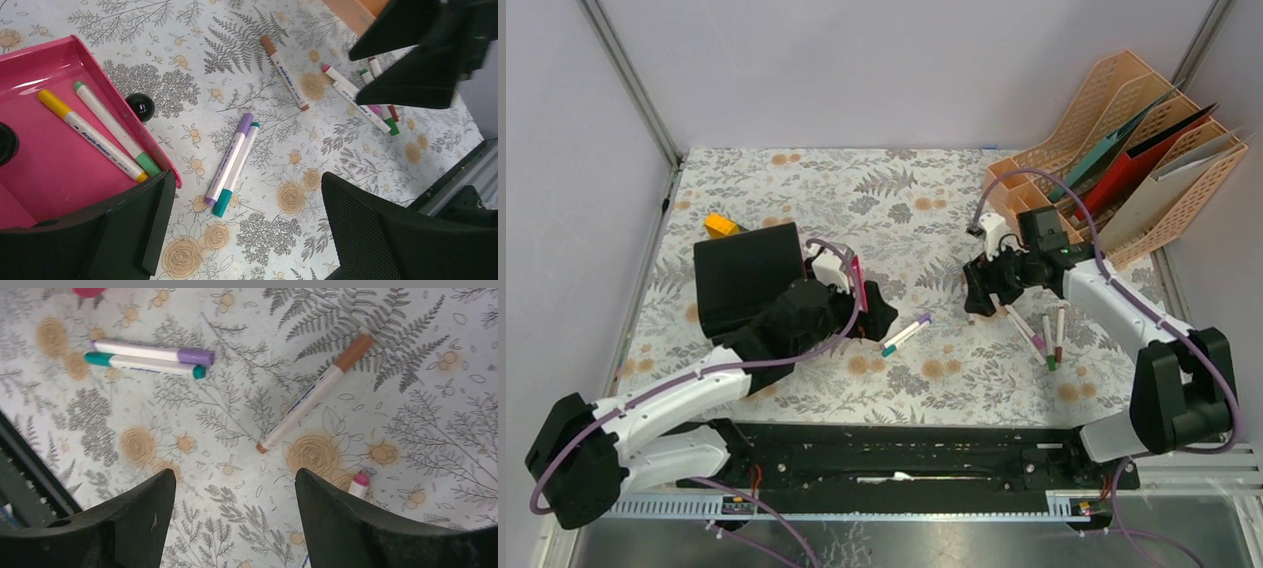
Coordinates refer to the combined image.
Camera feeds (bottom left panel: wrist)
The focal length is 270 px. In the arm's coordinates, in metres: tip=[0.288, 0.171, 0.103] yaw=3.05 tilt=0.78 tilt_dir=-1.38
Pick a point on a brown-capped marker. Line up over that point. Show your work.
Brown-capped marker: at (315, 394)
Spot straight below the gripper: (262, 448)
Error right in the image ≈ 0.042 m
Error up in the image ≈ 0.045 m
Image right, in the arm's axes = (cos(yaw), sin(yaw)) = (cos(3.05), sin(3.05)) = (-0.996, 0.091)
Image up, in the arm's axes = (-sin(yaw), cos(yaw)) = (-0.091, -0.996)
Move = error right × image right + error up × image up = 0.042 × (-0.996, 0.091) + 0.045 × (-0.091, -0.996) = (-0.046, -0.041) m
Target = tip + move = (0.288, 0.171) + (-0.046, -0.041) = (0.242, 0.130) m
Length of the move = √((-0.046)² + (-0.041)²) = 0.062 m
Lined up to begin with (within 0.02 m)? 0.062 ≥ 0.02, so no
